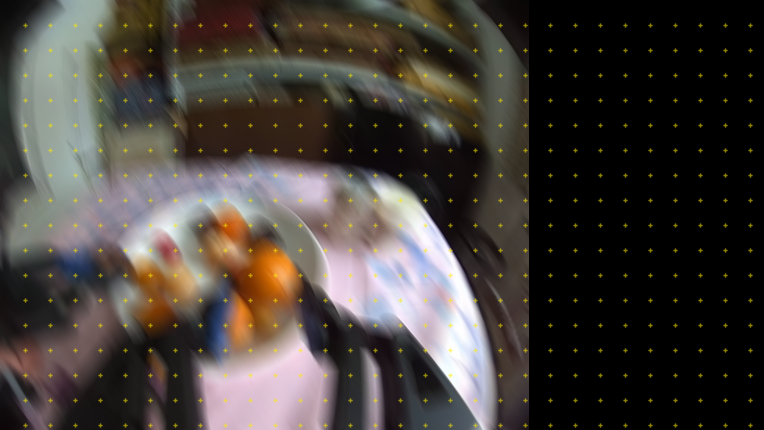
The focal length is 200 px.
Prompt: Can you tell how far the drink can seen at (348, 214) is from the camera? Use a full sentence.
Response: From the lens, the drink can seen at (348, 214) is about 9.9 inches away.

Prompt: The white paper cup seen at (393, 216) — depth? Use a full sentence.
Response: From where the picture was taken, the white paper cup seen at (393, 216) is about 8.7 inches away.

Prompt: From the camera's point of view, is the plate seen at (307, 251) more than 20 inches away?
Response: no

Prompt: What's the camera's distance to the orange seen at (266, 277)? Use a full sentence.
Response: In camera coordinates, the orange seen at (266, 277) has a depth of 4.0 inches.

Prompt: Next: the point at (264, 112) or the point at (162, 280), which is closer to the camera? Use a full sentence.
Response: In the depth comparison of the point at (264, 112) and the point at (162, 280), the closer one is the point at (162, 280).

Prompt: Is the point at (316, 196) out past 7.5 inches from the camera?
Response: yes

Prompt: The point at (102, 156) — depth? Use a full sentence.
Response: The distance from the camera to the point at (102, 156) is 41.4 inches.

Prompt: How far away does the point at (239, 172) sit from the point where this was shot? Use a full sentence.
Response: The point at (239, 172) appears at a camera distance of 17.8 inches.

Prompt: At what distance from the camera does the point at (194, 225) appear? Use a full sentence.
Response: The camera sees the point at (194, 225) at a depth of 11.1 inches.

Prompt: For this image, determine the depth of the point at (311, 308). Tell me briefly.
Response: The depth of the point at (311, 308) is 3.2 inches.

